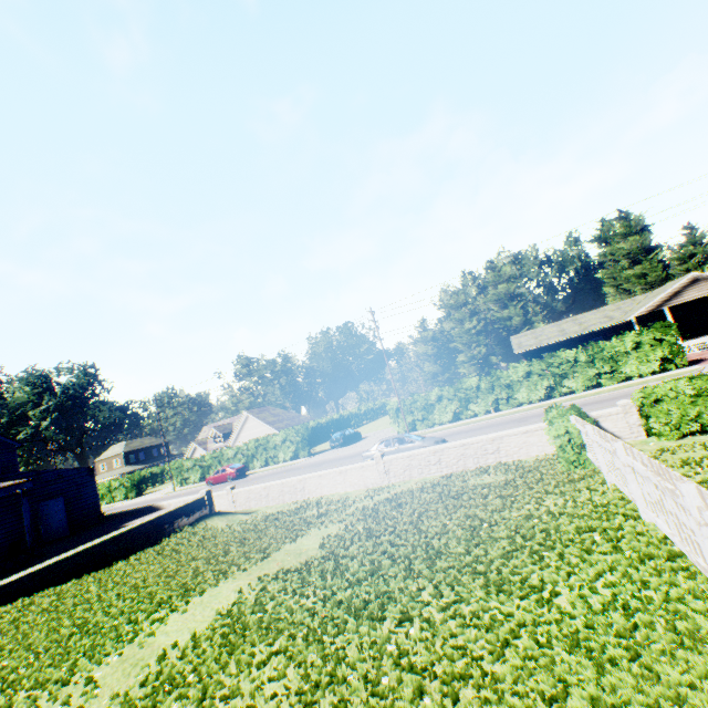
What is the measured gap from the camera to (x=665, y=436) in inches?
450

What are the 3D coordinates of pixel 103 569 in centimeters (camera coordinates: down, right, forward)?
(774, -901, 1273)

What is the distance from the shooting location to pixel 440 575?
5.68 m

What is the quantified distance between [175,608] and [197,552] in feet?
18.3

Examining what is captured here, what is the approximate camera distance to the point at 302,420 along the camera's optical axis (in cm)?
5769

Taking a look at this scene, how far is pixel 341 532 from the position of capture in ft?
31.9

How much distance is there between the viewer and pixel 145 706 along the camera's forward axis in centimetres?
413

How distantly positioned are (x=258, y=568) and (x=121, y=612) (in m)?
2.71

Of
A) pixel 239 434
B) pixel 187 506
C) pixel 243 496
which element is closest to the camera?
pixel 187 506

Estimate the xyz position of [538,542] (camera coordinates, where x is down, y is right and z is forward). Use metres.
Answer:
(3.08, 3.01, 5.78)

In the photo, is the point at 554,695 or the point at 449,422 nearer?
the point at 554,695

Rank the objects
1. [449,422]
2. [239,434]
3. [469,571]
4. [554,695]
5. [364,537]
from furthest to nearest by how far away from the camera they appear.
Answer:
1. [239,434]
2. [449,422]
3. [364,537]
4. [469,571]
5. [554,695]

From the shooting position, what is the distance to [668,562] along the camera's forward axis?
425 cm

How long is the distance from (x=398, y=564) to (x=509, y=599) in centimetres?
240

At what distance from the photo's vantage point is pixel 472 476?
1341cm

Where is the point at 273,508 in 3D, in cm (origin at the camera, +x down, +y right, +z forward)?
(811, -421, 1859)

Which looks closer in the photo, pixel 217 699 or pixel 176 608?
pixel 217 699

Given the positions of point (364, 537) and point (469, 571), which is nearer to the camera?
point (469, 571)

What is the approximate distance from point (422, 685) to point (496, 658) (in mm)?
862

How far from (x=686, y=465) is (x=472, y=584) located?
6158 mm

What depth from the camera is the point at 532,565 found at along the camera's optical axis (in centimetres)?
523

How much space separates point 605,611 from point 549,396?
27426 millimetres

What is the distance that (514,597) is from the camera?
454 cm
